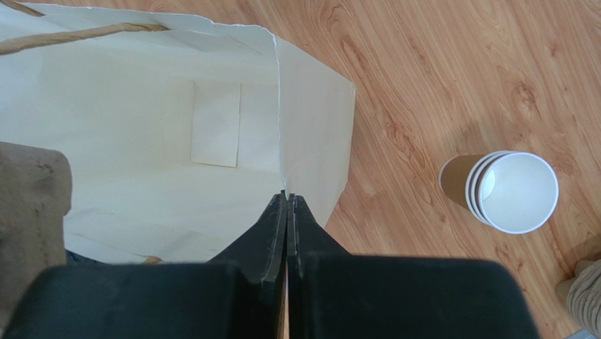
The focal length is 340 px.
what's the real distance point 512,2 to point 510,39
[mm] approximately 49 mm
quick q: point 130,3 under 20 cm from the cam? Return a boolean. false
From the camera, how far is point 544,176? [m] approximately 0.371 m
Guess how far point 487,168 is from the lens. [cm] approximately 36.8 cm
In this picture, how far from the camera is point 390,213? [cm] approximately 48.5 cm
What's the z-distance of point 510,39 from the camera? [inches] approximately 18.5 in
